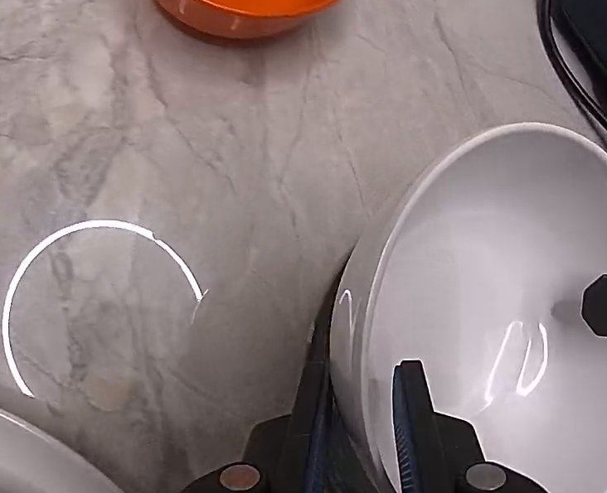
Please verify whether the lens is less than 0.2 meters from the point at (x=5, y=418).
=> Yes
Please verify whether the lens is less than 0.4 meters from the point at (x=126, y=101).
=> Yes
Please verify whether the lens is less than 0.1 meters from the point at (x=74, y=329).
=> No
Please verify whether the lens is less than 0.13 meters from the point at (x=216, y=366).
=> No
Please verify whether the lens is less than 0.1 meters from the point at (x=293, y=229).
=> No
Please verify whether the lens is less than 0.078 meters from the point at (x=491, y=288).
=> No
